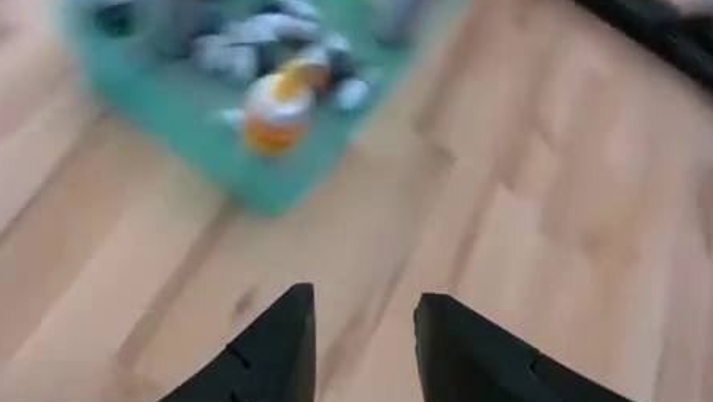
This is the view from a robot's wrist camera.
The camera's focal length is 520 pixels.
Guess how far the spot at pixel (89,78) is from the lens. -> About 14 inches
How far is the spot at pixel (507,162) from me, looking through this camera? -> About 18 inches
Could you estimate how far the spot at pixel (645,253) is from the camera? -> About 18 inches
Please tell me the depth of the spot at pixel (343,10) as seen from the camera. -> About 18 inches
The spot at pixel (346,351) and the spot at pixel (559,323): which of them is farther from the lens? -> The spot at pixel (559,323)
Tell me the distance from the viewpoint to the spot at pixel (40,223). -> About 12 inches
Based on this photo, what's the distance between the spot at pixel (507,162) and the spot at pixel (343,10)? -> About 8 inches
